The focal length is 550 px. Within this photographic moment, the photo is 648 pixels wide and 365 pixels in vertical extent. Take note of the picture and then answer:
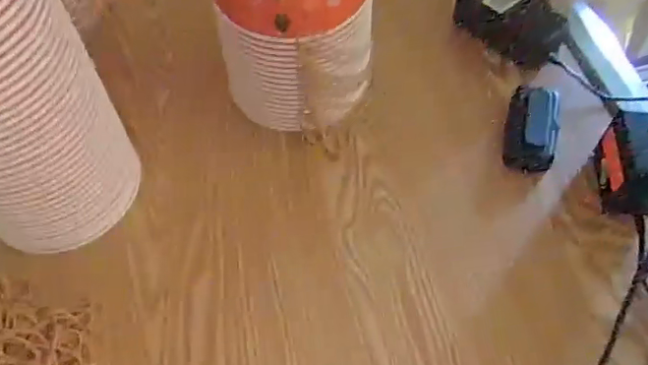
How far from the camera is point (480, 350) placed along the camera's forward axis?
490 millimetres

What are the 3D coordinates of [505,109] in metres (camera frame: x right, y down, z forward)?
(0.204, -0.081, 0.635)

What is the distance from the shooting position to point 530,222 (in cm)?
56.1

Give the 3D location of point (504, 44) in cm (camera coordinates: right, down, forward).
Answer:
(21.3, -16.2, 67.2)

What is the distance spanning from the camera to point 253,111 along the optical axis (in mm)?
622

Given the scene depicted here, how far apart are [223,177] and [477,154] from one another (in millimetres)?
276

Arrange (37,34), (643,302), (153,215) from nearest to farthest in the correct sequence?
1. (37,34)
2. (643,302)
3. (153,215)

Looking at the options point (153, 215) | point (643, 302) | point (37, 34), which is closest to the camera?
point (37, 34)

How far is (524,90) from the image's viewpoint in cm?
64.6

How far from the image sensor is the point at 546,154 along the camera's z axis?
0.59 metres

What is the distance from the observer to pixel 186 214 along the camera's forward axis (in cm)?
57.8

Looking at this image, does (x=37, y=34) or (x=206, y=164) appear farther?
(x=206, y=164)

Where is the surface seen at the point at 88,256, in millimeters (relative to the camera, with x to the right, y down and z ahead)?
(-237, 74, 545)

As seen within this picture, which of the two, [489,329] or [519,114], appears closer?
[489,329]

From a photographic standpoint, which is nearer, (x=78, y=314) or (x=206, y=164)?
(x=78, y=314)

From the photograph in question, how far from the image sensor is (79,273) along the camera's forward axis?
1.736 ft

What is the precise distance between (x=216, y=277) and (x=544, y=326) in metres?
0.30

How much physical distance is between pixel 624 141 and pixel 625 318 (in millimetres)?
168

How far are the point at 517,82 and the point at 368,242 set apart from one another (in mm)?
271

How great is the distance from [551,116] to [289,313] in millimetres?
354

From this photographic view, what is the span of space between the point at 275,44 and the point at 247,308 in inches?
9.88

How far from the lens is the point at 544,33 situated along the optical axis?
656mm

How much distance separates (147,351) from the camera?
489 mm
